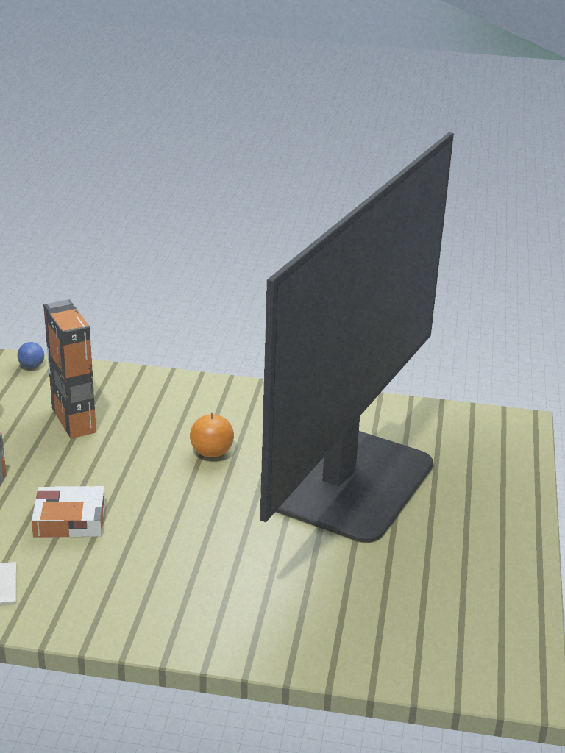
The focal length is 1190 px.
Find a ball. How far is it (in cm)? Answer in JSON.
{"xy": [30, 355], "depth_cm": 182.9}
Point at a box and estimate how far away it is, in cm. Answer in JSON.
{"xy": [70, 368], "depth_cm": 163.7}
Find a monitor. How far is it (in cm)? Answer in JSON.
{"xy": [351, 354], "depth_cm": 147.6}
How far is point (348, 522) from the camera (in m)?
1.540
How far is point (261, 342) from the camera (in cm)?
335.5
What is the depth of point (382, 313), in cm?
154.0
